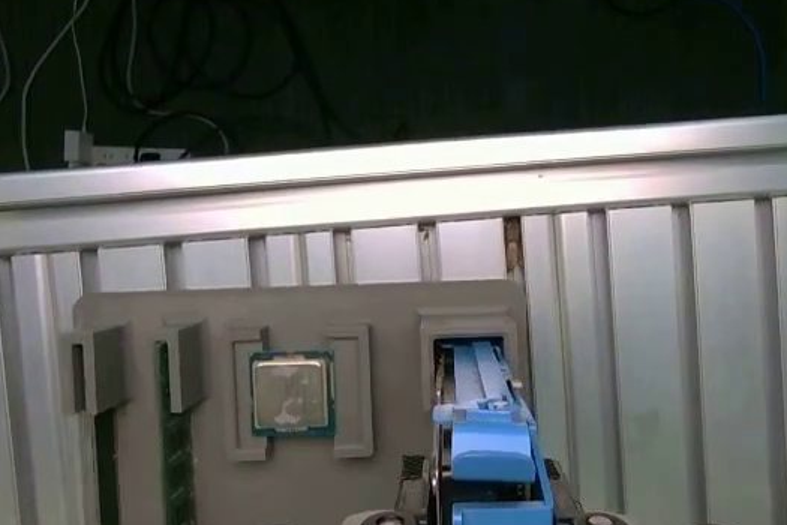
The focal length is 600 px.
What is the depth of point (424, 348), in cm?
24.2
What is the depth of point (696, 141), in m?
0.275
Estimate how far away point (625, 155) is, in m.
0.275
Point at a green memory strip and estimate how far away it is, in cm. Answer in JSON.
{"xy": [176, 425], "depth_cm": 25.5}
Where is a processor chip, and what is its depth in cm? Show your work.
Location: (293, 395)
Opposite edges: (291, 353), (294, 436)
Apparent span = sqrt((294 - 291)^2 + (436 - 353)^2) = 83 px
True span ≈ 3.6 cm
Depth = focal length * true span / apparent span = 600 * 3.6 / 83 = 26.0 cm
